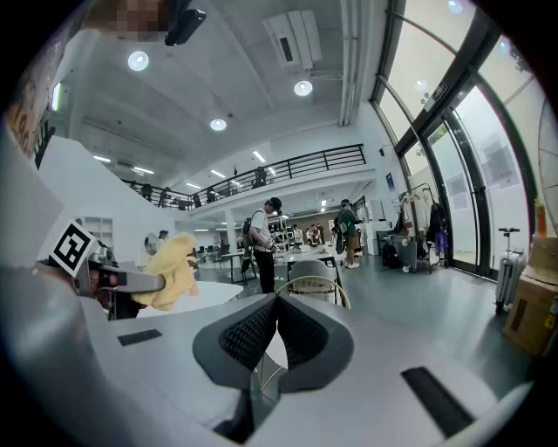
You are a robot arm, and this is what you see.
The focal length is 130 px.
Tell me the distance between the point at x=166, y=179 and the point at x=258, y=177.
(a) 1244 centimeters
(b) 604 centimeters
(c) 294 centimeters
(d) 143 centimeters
(b)

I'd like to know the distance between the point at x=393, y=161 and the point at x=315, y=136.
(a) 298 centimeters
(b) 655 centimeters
(a)

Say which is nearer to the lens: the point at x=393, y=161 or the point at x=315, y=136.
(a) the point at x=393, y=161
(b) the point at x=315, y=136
(a)

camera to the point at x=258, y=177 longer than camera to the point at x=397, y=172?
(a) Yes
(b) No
(a)

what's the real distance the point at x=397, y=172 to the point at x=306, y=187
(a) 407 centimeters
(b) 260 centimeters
(b)

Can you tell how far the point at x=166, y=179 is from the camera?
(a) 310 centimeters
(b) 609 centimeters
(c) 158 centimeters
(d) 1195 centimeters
(b)

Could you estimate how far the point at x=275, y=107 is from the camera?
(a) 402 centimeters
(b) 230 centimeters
(a)

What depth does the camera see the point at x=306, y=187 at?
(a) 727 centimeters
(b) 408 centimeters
(b)

